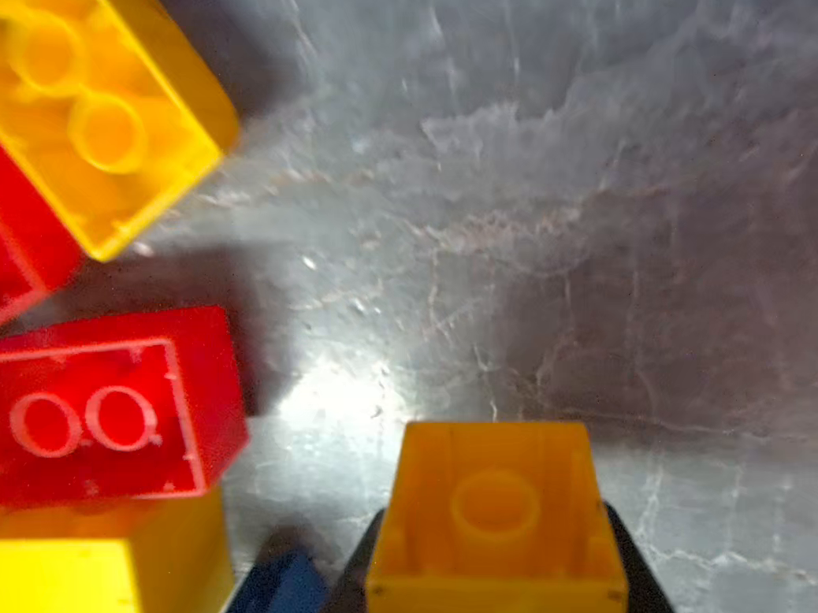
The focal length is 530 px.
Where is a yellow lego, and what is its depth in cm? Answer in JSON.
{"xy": [497, 579], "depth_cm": 7.1}
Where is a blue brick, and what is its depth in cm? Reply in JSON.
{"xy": [282, 592], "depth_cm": 12.2}
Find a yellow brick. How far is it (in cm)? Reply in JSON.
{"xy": [103, 585], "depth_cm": 10.2}
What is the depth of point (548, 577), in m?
0.072
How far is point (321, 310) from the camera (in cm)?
12.3
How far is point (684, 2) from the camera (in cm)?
10.8
